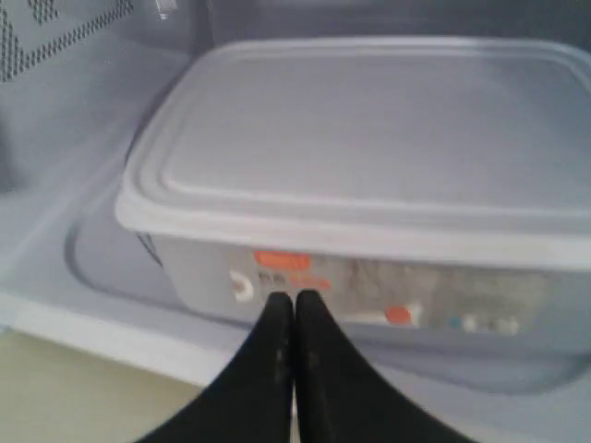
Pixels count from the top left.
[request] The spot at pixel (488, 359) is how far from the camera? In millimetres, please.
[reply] Roughly 174mm.
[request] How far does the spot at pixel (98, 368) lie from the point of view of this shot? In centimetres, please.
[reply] Roughly 24.2cm.
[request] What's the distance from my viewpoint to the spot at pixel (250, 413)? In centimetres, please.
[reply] Roughly 6.6cm.
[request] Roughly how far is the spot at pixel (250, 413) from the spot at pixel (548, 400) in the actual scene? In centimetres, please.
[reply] Roughly 14.0cm.
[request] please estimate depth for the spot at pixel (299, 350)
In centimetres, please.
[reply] Roughly 9.7cm.
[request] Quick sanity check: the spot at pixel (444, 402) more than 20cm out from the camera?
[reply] No.
